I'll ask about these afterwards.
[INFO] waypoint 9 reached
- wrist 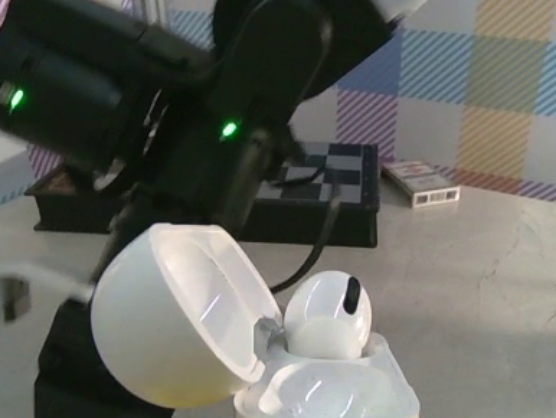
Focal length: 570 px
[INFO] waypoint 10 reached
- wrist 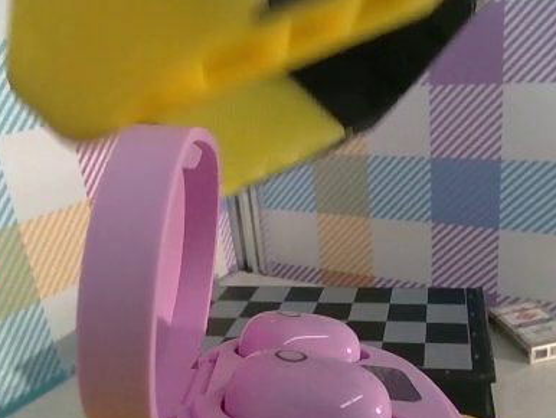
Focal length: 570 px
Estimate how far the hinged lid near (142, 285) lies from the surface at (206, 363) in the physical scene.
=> 1.3 in
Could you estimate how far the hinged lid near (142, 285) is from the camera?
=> 2.2 in
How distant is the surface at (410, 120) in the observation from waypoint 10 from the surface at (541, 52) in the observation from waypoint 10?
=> 6.8 in
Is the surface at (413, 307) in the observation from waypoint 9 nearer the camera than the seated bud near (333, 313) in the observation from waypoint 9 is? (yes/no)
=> No
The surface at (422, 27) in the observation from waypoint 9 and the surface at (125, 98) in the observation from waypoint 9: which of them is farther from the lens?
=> The surface at (422, 27) in the observation from waypoint 9
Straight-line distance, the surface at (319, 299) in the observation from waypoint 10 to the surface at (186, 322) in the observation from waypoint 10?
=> 21.3 in
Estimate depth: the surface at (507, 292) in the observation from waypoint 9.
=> 19.0 in
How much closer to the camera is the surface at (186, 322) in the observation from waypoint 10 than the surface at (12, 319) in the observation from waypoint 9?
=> 6.6 in
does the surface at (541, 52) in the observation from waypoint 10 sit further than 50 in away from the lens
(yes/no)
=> No
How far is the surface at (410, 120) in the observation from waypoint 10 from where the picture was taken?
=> 27.9 in
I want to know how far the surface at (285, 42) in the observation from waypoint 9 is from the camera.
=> 8.5 in
